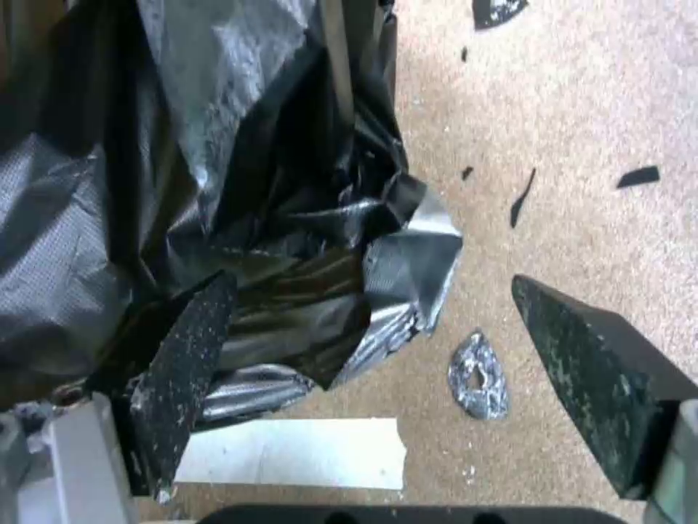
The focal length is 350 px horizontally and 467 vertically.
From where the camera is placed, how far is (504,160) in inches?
15.93

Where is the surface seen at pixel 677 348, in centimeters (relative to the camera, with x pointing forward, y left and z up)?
(32.8, -30.9, -6.1)

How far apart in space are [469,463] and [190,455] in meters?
0.34

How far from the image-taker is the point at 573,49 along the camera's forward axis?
404 mm

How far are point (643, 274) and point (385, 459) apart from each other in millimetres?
295

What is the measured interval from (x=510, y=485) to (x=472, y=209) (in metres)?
0.22

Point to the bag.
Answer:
(219, 181)

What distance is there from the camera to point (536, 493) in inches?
13.38

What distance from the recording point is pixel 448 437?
0.37 m

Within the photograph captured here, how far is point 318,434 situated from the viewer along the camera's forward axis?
40.2cm

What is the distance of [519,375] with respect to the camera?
0.36 metres

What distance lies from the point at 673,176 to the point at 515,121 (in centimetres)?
15.8

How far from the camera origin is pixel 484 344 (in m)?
0.38

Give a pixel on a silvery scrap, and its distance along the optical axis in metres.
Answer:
(478, 377), 0.373 metres

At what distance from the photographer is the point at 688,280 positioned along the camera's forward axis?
33.5cm

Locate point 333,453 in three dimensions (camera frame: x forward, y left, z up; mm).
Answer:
(392, 18, -160)
